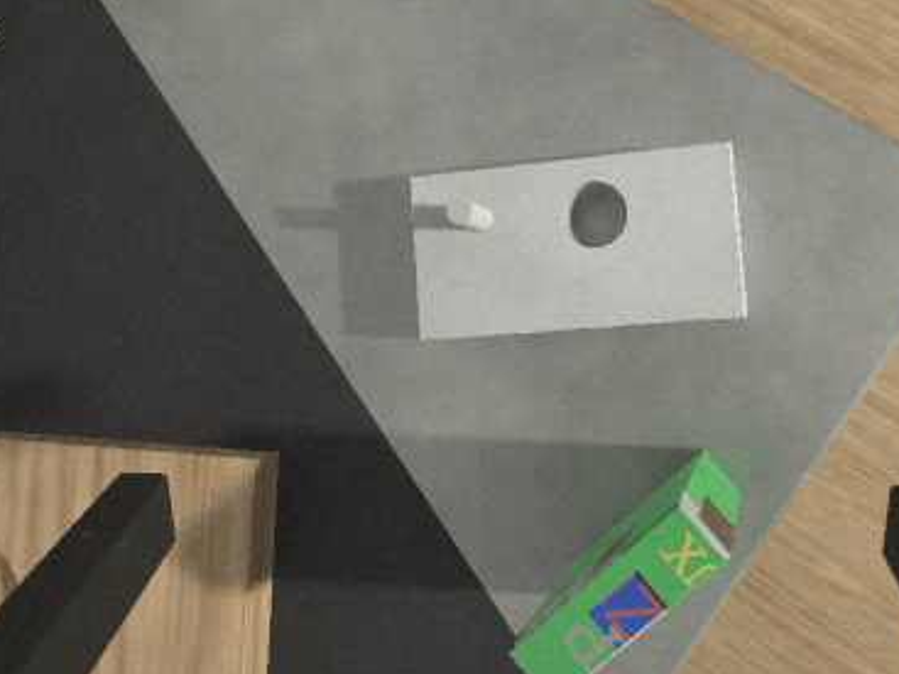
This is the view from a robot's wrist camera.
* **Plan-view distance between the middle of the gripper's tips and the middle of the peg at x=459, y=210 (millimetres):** 73
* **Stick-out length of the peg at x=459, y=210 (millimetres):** 22
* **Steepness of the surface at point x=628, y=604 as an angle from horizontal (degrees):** 0
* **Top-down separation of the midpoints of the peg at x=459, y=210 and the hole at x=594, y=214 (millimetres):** 33
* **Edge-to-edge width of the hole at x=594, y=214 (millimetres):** 19
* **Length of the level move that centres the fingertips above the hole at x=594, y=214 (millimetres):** 59
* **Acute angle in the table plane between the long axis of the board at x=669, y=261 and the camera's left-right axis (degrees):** 4
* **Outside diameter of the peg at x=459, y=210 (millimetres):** 7
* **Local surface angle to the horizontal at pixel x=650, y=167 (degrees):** 0
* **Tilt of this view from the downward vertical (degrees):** 18
